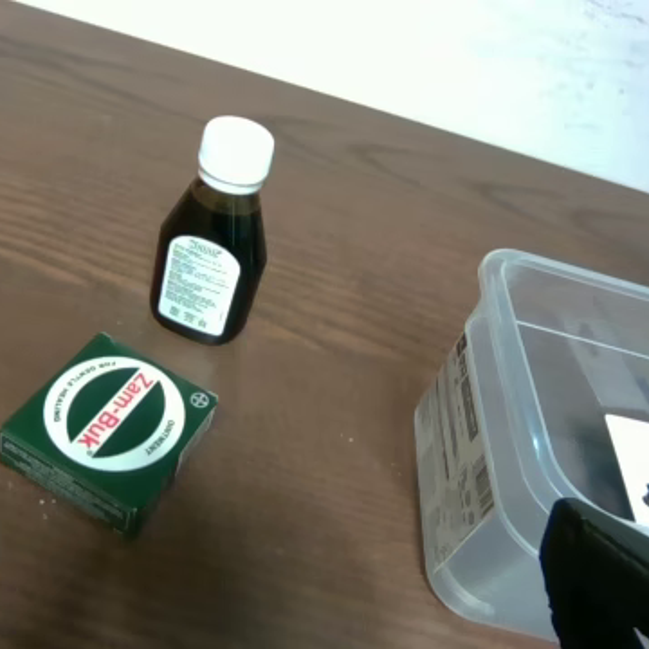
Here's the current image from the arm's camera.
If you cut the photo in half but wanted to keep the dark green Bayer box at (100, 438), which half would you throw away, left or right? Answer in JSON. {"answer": "right"}
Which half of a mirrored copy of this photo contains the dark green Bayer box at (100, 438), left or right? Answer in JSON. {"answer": "right"}
